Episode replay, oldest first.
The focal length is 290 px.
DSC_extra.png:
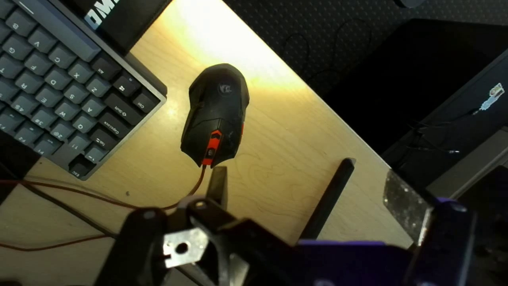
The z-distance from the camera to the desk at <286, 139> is 38.8cm.
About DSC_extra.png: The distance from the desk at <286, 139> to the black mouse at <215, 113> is 11.7cm.
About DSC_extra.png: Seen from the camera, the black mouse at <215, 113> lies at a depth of 31.0cm.
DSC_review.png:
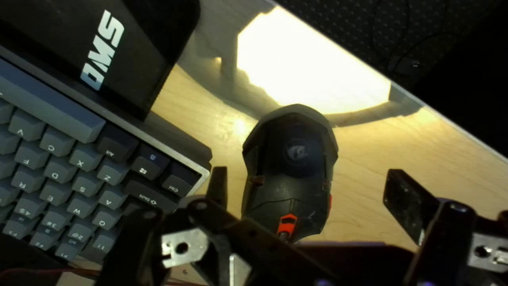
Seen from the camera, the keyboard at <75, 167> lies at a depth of 19.8cm.
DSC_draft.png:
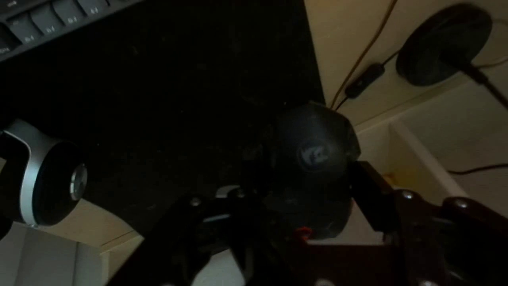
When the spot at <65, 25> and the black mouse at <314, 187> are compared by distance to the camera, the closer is the black mouse at <314, 187>.
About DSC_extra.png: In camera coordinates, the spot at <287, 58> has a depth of 111.0cm.
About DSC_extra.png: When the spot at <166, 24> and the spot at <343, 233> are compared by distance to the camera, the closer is the spot at <166, 24>.
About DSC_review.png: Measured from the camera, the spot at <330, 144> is 20.8cm away.
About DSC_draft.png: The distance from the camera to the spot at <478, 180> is 58.6cm.
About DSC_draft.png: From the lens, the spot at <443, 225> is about 11.4cm away.
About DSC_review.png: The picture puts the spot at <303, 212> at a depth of 19.8cm.
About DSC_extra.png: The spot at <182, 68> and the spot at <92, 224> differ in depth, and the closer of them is the spot at <182, 68>.
